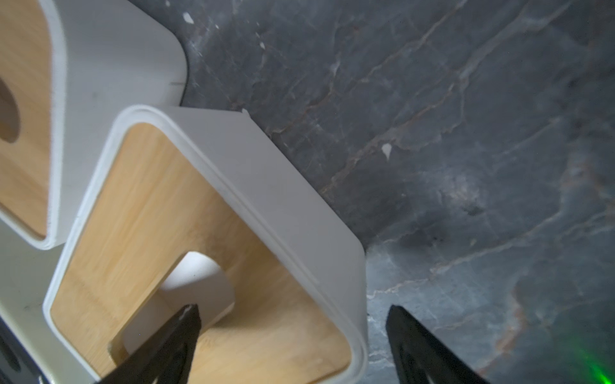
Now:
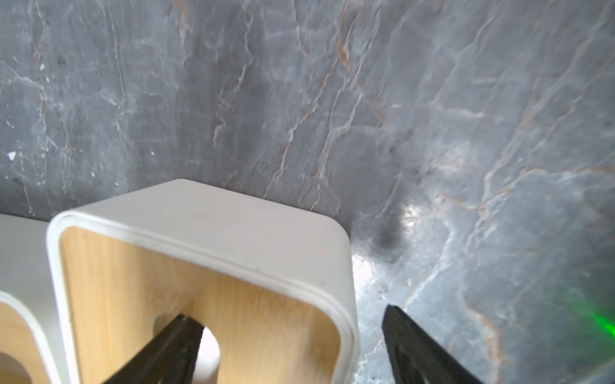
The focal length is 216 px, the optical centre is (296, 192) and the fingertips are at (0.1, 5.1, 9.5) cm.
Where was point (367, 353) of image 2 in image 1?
[380, 290]
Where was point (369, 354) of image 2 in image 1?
[381, 291]
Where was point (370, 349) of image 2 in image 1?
[384, 288]
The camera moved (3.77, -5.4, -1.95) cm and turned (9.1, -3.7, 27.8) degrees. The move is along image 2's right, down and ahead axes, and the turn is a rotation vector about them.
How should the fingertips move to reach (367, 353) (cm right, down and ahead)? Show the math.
Match in image 1: (380, 290)
Lens distortion: small
With the camera's turn undone = (380, 290) rotated by (-9.1, 3.7, -27.8) degrees = (452, 276)
Disparity in x = 452 − 367 = 85 px
Pixels from centre = 452 − 296 = 156 px
Depth = (focal length × move right − pixels from centre × move ahead) / disparity = (216 × 3.77 − 156 × (-1.95)) / 85 = (814.32 − (-304.2)) / 85 = 1118.52 / 85 = 13.2 cm
Right of the camera ≈ 4.4 cm
Down from the camera ≈ 9.2 cm
Offset = (right, down, depth) − fingertips = (4.4, 9.2, 13.2) − (0.1, 5.1, 9.5) = (4.3, 4.1, 3.7) cm
Would the fingertips close on that exact spot? no
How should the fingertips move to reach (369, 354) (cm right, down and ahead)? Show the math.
Match in image 1: (381, 291)
Lens distortion: small
With the camera's turn undone = (381, 291) rotated by (-9.1, 3.7, -27.8) degrees = (454, 277)
Disparity in x = 454 − 369 = 85 px
Pixels from centre = 454 − 296 = 158 px
Depth = (focal length × move right − pixels from centre × move ahead) / disparity = (216 × 3.77 − 158 × (-1.95)) / 85 = (814.32 − (-308.1)) / 85 = 1122.42 / 85 = 13.2 cm
Right of the camera ≈ 4.5 cm
Down from the camera ≈ 9.2 cm
Offset = (right, down, depth) − fingertips = (4.5, 9.2, 13.2) − (0.1, 5.1, 9.5) = (4.4, 4.1, 3.7) cm
Would the fingertips close on that exact spot? no
